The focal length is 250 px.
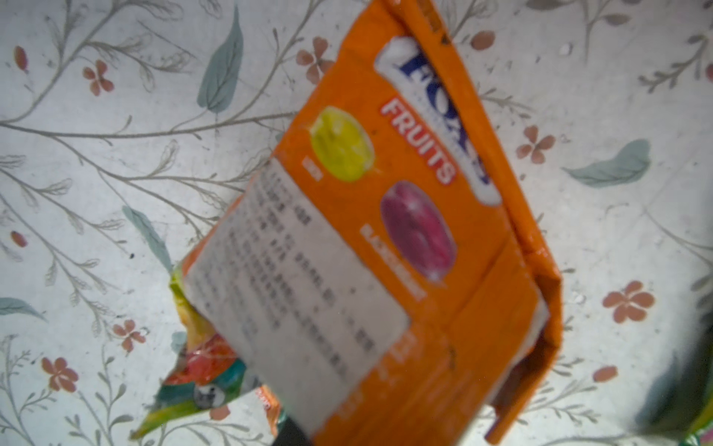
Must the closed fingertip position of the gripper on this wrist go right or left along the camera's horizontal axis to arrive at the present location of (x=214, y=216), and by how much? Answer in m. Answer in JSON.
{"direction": "left", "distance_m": 0.058}

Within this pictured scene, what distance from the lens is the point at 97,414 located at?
0.125 metres

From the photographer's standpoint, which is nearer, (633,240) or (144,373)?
(633,240)

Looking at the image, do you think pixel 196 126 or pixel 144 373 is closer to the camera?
pixel 196 126

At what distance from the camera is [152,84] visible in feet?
0.316

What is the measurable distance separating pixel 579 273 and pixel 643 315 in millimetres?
30

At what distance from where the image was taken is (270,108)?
9.4 cm

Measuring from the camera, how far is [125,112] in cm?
9.9

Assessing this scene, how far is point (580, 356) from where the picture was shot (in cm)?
10.0

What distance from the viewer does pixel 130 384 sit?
0.395 ft

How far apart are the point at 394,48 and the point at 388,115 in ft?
0.073

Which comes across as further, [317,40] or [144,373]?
[144,373]

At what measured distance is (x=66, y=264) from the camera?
112mm

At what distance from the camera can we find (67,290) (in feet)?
0.376

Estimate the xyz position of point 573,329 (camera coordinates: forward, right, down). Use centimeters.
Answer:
(9.9, 8.6, 3.9)

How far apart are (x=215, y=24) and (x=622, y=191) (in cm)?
15.8

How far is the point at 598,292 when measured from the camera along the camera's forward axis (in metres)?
0.096

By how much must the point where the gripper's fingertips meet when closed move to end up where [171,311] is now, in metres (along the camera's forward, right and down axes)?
(0.018, -0.083, -0.014)

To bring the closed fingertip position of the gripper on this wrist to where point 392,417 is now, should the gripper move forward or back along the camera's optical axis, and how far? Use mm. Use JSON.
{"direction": "back", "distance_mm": 46}

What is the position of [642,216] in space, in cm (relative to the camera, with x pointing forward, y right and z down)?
(9.0, 10.3, -0.3)

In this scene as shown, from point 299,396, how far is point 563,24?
0.128 metres

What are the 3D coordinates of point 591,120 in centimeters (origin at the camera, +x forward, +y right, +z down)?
(8.7, 8.1, -3.4)

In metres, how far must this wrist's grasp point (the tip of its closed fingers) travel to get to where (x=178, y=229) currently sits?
0.090

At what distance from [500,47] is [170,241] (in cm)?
14.5

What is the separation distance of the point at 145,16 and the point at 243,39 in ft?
0.126
